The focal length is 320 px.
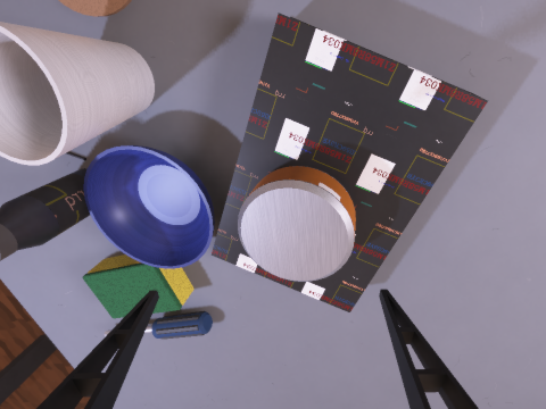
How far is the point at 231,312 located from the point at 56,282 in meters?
0.238

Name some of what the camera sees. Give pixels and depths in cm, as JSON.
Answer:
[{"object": "screwdriver", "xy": [180, 325], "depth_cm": 37.7}, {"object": "sponge", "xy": [133, 283], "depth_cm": 34.4}, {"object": "cup", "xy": [23, 93], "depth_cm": 23.4}, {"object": "book", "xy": [347, 139], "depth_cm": 21.5}, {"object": "bottle", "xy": [30, 219], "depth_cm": 26.6}, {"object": "can", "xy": [298, 224], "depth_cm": 21.5}]

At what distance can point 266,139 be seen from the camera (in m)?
0.231

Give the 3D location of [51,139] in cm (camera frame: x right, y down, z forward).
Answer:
(-15.1, -4.5, 23.3)

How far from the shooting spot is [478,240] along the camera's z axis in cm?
25.8

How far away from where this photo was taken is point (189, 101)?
0.271 metres

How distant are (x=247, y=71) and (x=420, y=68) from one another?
12.7cm

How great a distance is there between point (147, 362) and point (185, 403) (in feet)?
0.312

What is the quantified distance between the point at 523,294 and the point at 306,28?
0.292 metres

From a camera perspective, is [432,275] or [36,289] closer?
[432,275]

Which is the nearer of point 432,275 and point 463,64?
point 463,64

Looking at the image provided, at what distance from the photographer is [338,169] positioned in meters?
0.227

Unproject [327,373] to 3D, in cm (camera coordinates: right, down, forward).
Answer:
(6.8, 20.8, 38.5)

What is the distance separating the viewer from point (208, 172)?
0.298 metres

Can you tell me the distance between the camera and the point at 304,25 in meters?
0.191

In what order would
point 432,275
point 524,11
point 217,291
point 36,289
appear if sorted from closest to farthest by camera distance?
point 524,11 < point 432,275 < point 217,291 < point 36,289

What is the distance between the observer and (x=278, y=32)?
0.197m

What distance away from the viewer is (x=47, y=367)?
1.917 m
